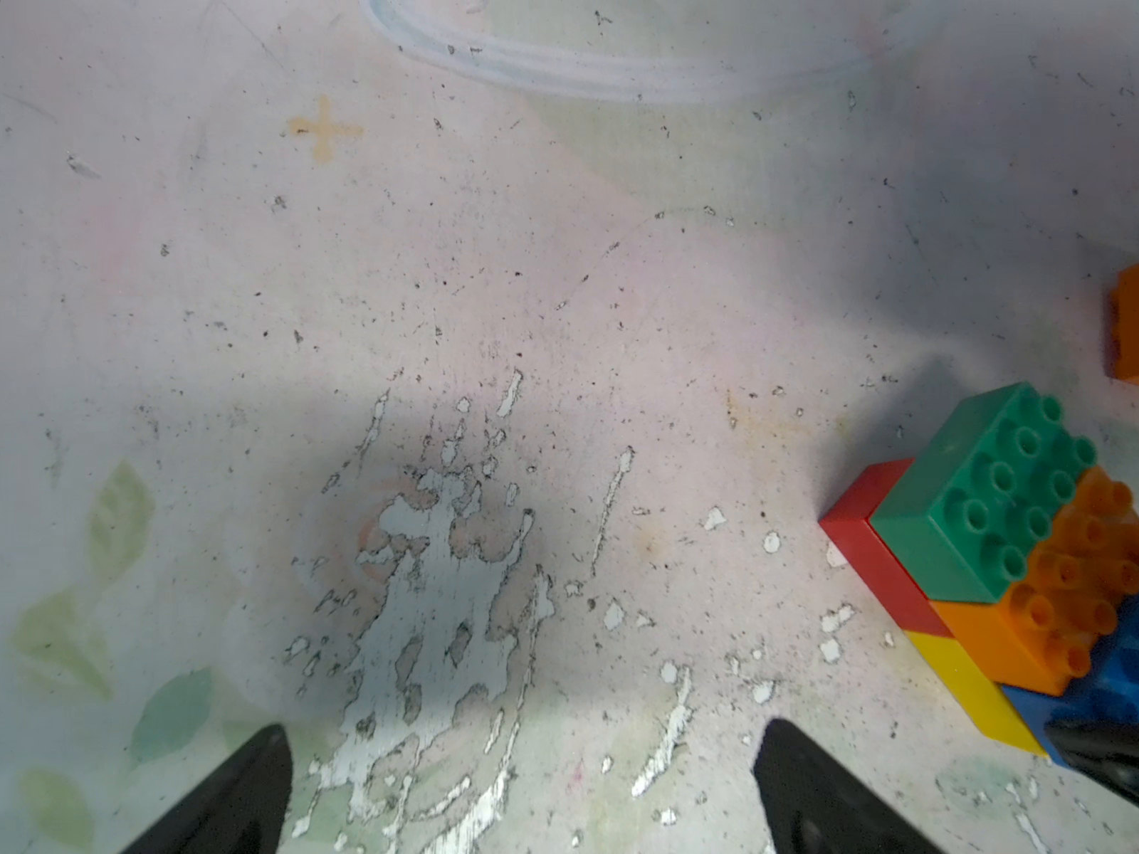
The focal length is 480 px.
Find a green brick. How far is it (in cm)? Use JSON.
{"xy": [964, 514], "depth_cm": 13.3}
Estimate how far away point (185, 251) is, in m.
0.151
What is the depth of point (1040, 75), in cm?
22.1
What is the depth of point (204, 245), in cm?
15.3
